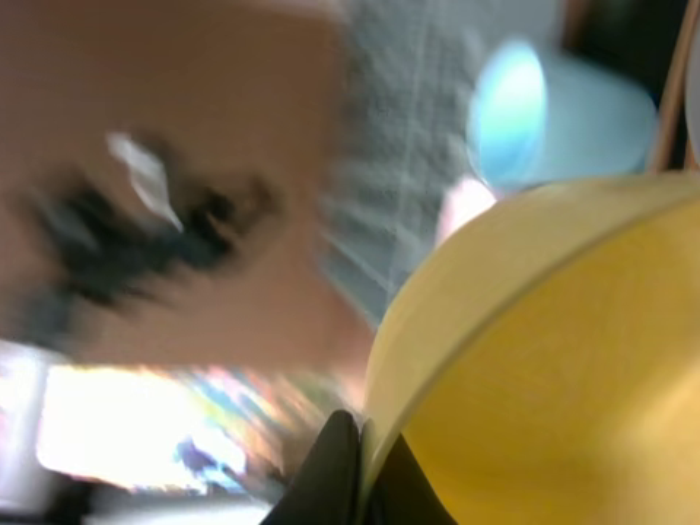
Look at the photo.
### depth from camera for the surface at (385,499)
About 2.4 inches

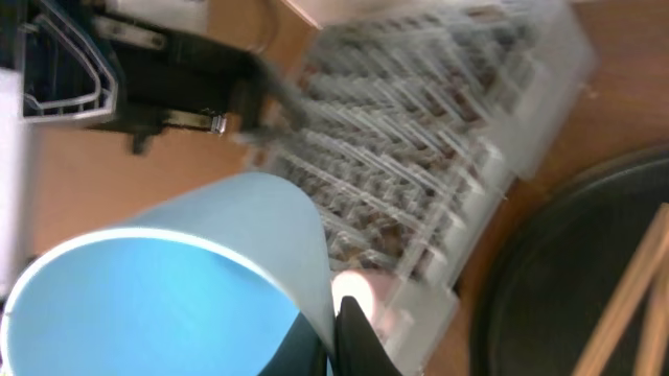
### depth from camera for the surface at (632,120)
About 12.6 inches

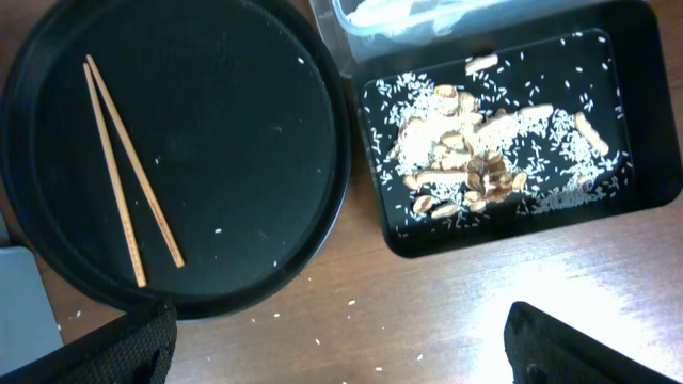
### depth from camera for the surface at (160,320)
About 3.5 inches

